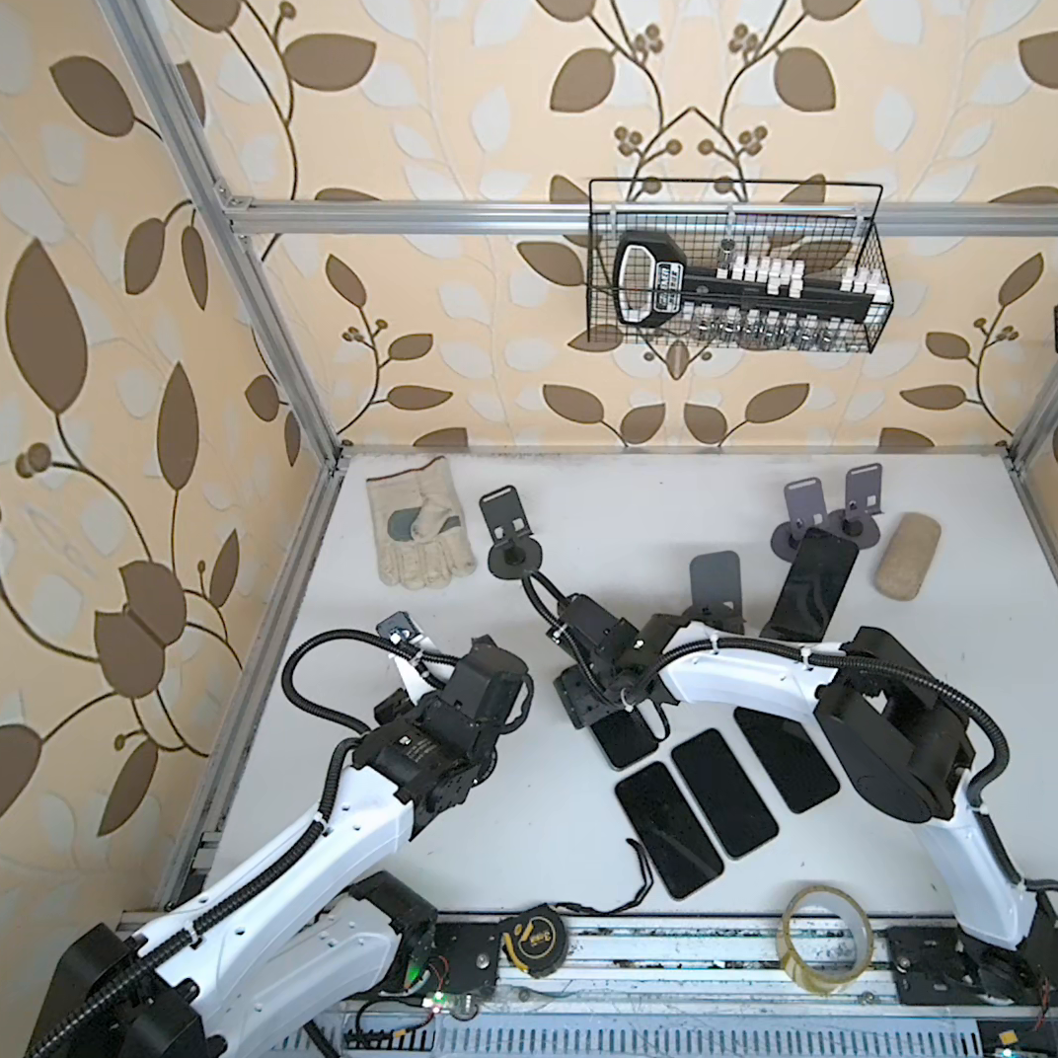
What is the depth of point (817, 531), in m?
0.915
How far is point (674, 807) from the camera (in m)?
0.853
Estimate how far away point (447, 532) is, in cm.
110.9
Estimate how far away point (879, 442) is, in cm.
125.4
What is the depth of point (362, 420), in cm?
123.4
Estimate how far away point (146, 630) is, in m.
0.824
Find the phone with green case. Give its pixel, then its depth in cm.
(707, 763), 88.9 cm
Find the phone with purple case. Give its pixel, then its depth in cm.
(653, 804), 86.6 cm
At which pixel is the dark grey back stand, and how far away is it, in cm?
(515, 553), 109.7 cm
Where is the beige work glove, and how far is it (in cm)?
(416, 515), 112.4 cm
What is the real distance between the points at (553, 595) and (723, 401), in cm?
51.3
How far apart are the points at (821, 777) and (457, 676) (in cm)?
48.8
